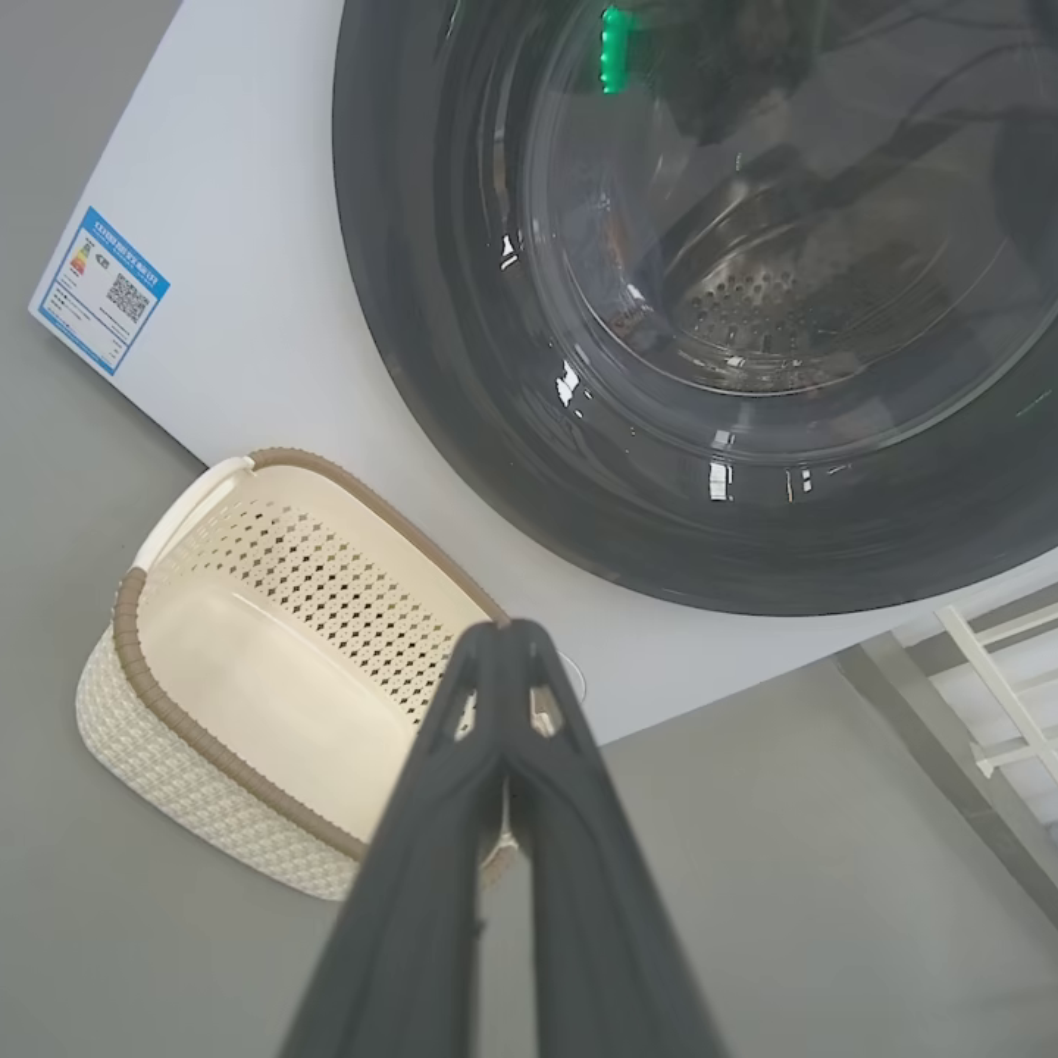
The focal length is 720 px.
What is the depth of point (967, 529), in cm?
39.3
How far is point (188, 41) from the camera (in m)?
0.370
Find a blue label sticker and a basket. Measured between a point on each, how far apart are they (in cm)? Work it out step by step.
Blue label sticker: pixel (103, 291), depth ~ 47.3 cm
Basket: pixel (293, 607), depth ~ 54.9 cm
Offset in the image plane ~ 24.4 cm
Depth offset = 54.9 - 47.3 = 7.6 cm
Distance = sqrt(offset in the image plane**2 + depth offset**2) = sqrt(24.4**2 + 7.6**2) = 25.6 cm
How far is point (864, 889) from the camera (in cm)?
105.8
